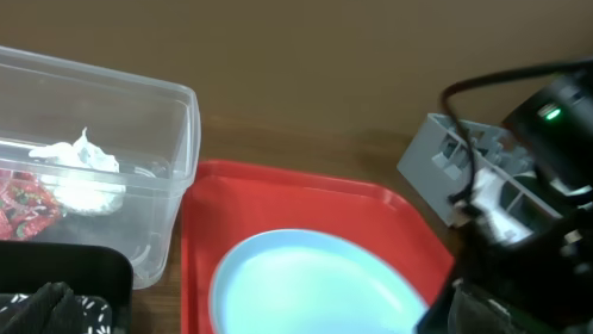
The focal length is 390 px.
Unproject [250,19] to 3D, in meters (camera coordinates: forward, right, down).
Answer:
(0.554, -0.067, -0.212)

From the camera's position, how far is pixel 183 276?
30.3 centimetres

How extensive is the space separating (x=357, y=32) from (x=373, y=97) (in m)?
0.116

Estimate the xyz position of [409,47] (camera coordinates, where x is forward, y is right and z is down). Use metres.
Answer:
(0.638, 0.181, -0.193)

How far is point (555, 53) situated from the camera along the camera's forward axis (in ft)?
2.346

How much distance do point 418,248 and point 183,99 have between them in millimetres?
316

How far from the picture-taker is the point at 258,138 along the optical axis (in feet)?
1.925

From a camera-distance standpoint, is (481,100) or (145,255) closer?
(145,255)

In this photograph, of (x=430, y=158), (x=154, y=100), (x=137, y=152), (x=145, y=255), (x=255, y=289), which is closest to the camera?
(x=145, y=255)

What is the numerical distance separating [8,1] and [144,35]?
0.170 m

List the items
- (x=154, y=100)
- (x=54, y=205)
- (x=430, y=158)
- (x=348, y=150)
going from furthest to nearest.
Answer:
(x=348, y=150) > (x=430, y=158) > (x=154, y=100) > (x=54, y=205)

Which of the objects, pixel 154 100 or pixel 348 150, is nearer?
pixel 154 100

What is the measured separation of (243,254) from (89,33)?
15.17 inches

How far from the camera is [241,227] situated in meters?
0.391

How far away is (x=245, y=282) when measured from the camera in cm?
32.8

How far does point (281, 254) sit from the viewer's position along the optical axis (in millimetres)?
374

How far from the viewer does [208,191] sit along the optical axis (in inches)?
16.79

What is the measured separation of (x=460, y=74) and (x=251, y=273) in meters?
0.540

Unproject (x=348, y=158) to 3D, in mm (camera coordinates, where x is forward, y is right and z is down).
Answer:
(632, 82, -14)

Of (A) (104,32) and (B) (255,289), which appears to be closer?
(B) (255,289)

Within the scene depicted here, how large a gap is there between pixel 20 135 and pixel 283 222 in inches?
11.36

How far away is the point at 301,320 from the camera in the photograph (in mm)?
312

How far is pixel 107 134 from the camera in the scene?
396mm
